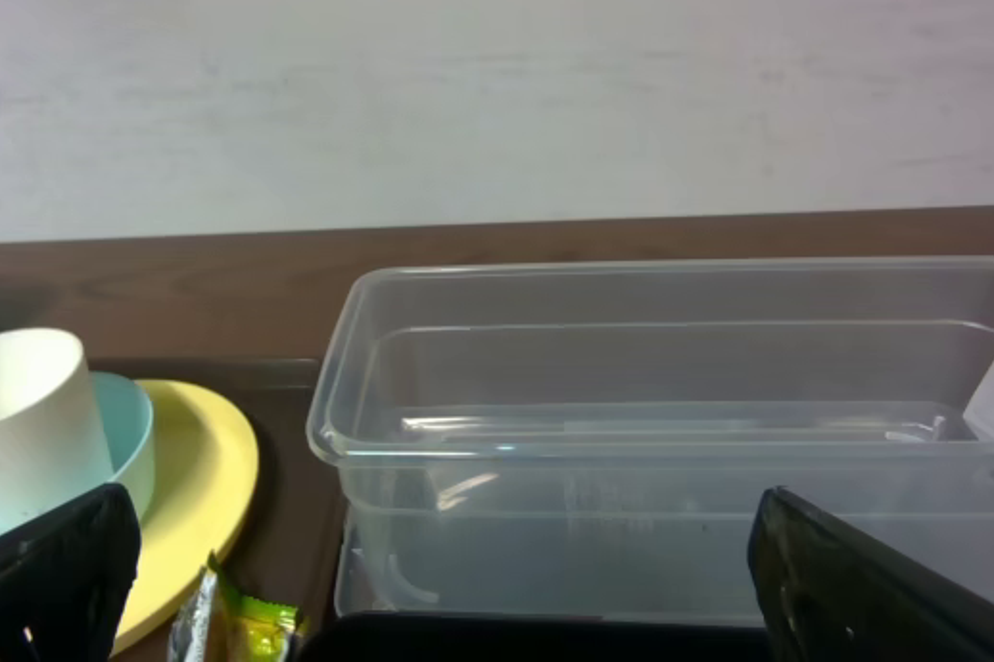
Query: Suppose I mirror this picture across its vertical axis. Would the white cup then appear on the right or left?
Result: right
Query: If I tell the robot to shift its gripper rightward in the camera frame, will that help it reach the white cup?
Result: no
